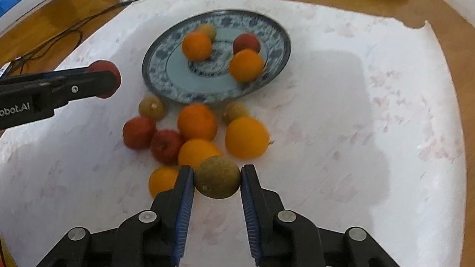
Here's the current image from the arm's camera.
> Suppose the small brownish-green round fruit near <217, 176> and the orange near <247, 64> were shifted, keeping their distances from the camera, so it looked straight through both. Which would be at the back, the orange near <247, 64> or the small brownish-green round fruit near <217, 176>?
The orange
> A shout from the camera bounces off each object. Which of the orange near <247, 64> or the small brownish-green round fruit near <217, 176> sends its echo back slower?
The orange
